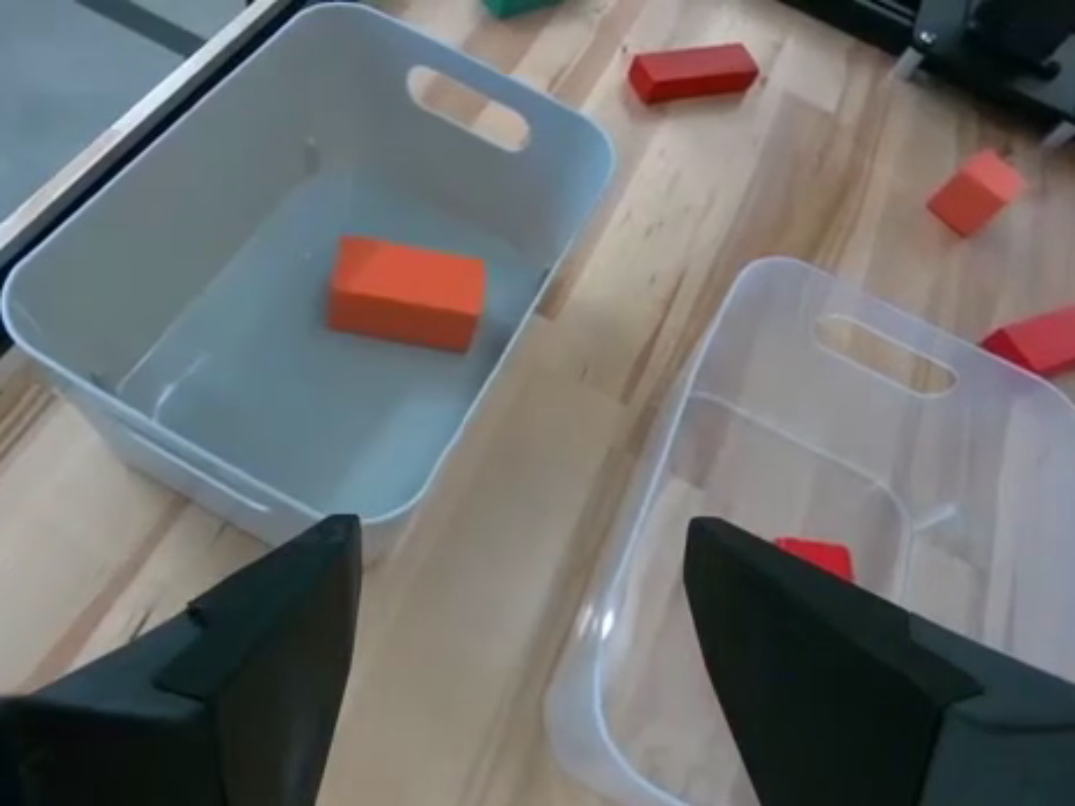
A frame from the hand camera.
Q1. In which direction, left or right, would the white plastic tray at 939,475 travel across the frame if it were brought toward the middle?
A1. left

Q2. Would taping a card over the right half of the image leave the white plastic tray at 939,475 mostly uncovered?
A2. no

